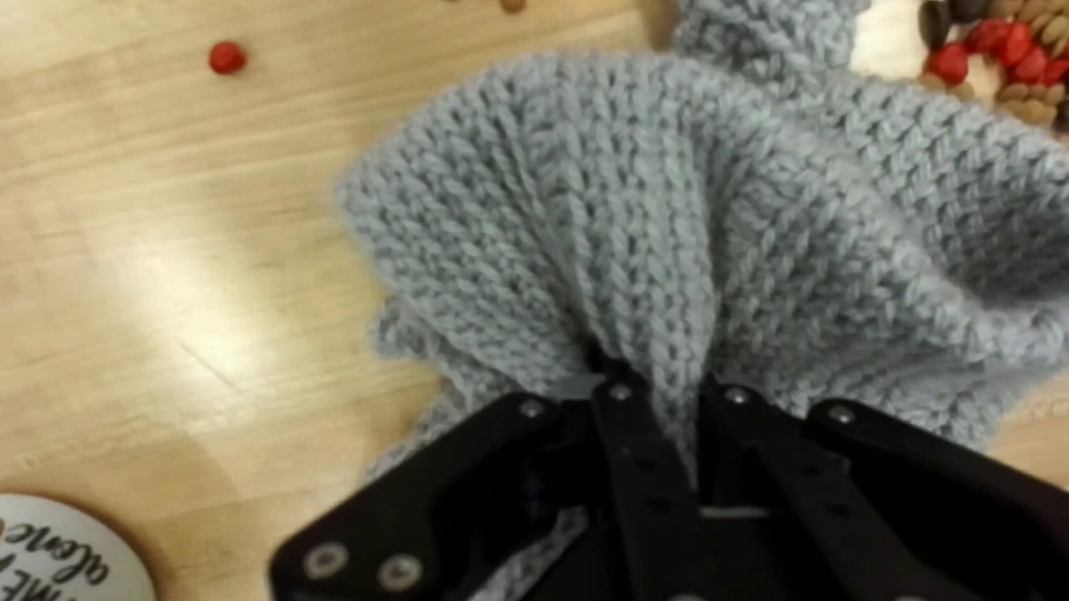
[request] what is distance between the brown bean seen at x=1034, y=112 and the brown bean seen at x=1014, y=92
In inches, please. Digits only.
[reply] 0.3
